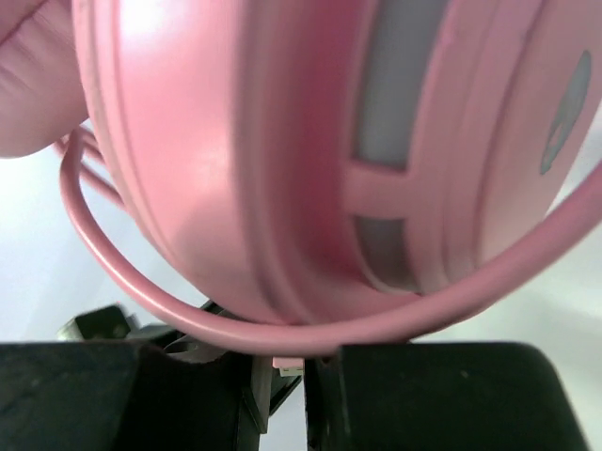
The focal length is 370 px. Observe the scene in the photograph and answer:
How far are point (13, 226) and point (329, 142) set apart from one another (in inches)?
28.82

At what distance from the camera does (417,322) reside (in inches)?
2.63

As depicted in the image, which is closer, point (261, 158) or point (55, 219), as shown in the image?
point (261, 158)

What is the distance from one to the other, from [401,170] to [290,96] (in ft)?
0.09

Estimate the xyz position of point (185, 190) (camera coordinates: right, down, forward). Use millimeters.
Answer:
(-23, -7, 73)

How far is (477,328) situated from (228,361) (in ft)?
1.14

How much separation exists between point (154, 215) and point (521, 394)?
71 millimetres

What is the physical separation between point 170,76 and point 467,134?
2.30 inches

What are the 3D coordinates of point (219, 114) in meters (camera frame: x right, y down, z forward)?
(-0.014, -0.020, 0.064)

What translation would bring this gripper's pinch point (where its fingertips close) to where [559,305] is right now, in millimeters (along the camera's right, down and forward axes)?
(167, 30, 83)

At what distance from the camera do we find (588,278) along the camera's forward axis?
0.20 meters

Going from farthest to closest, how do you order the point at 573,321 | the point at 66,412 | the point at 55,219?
the point at 55,219
the point at 573,321
the point at 66,412

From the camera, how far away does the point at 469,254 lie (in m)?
0.09

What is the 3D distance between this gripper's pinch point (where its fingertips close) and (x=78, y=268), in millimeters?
623

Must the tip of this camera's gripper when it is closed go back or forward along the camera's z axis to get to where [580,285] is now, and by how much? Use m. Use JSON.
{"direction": "forward", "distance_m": 0.062}

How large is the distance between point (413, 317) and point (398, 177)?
0.093ft

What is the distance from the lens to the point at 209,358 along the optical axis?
0.205ft

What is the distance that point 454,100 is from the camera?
7.1 cm

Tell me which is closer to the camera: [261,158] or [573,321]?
[261,158]

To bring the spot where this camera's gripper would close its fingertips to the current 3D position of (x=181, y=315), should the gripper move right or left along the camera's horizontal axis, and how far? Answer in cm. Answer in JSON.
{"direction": "left", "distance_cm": 2.2}

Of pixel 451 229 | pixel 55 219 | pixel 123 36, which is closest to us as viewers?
pixel 123 36

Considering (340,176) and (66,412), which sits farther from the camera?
(340,176)

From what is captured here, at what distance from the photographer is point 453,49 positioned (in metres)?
0.07

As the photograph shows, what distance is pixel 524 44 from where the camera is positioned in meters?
0.07

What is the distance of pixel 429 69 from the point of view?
0.219 ft

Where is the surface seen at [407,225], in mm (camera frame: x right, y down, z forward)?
(23, 0, 83)

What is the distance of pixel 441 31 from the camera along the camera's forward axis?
0.06 m
